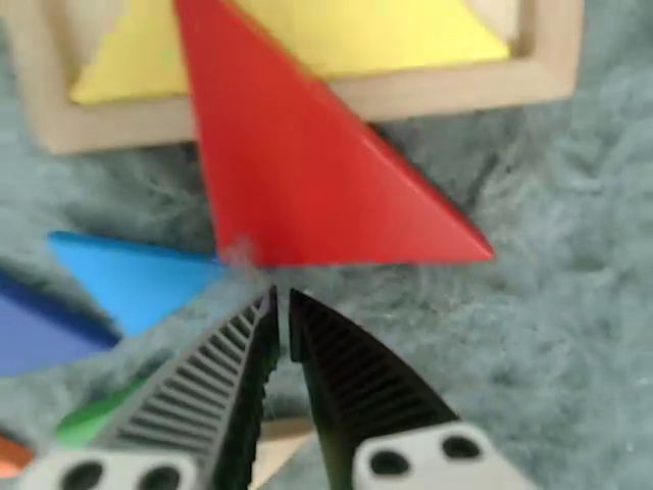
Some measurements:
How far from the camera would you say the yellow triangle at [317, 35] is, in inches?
4.1 in
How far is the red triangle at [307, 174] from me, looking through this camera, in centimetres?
10.5 cm
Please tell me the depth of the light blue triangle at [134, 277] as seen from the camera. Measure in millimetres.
122 mm
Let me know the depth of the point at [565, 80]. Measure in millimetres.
103 mm
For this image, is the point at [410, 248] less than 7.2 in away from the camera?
yes
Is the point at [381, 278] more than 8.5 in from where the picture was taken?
no
